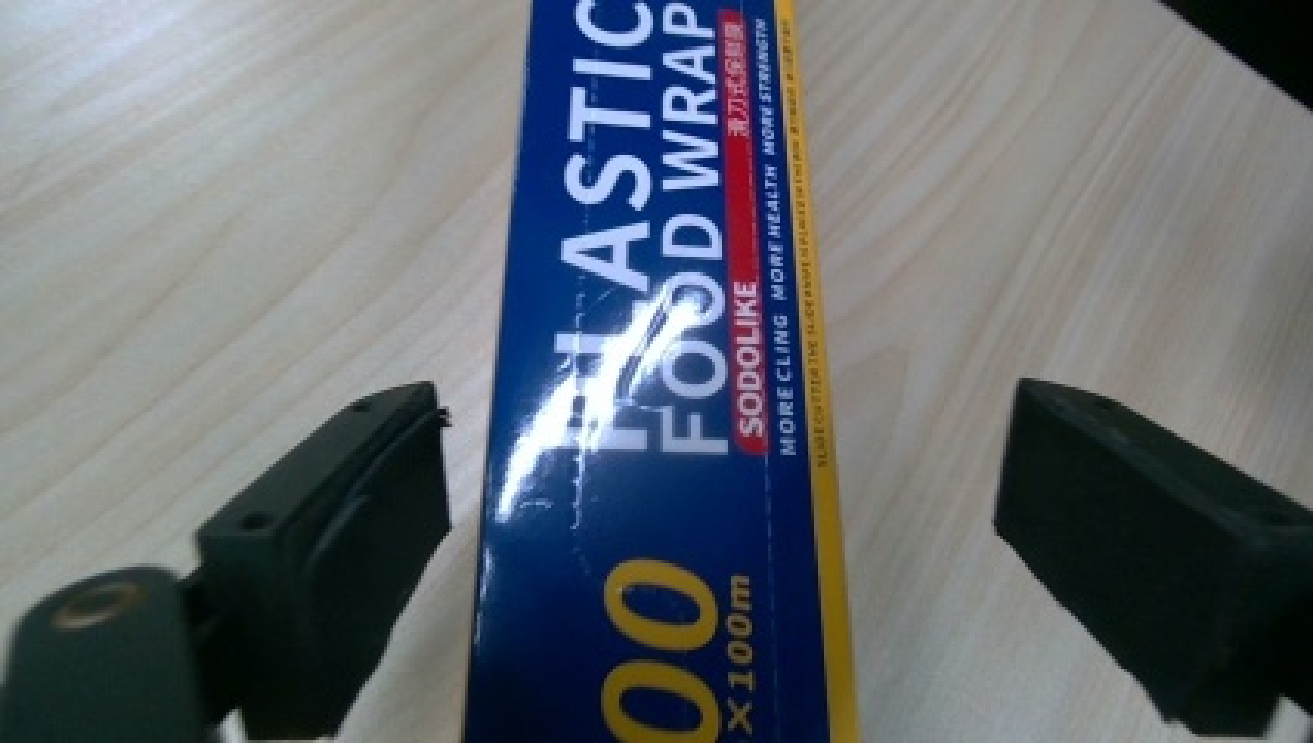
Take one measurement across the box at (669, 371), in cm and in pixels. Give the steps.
Real size ≈ 6.8 cm
Edge pixels: (497, 371), (825, 371)
Size in pixels = 825 - 497 = 328 px
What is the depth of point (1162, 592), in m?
0.07
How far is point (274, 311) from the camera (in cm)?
14.5
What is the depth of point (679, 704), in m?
0.11
